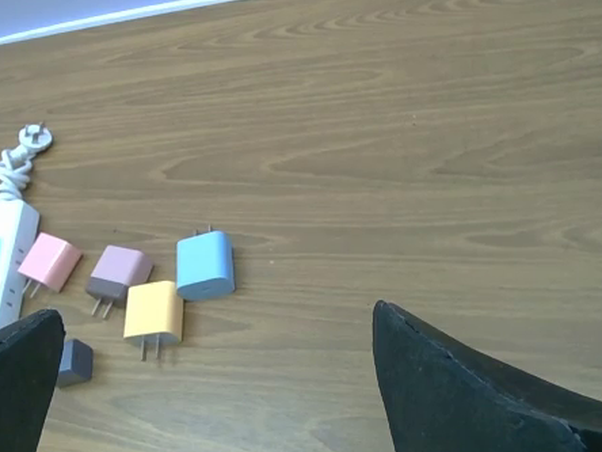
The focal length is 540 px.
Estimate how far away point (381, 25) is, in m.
0.495
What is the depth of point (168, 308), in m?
0.400
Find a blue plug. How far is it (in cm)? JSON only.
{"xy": [206, 268], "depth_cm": 40.2}
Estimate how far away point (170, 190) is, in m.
0.494
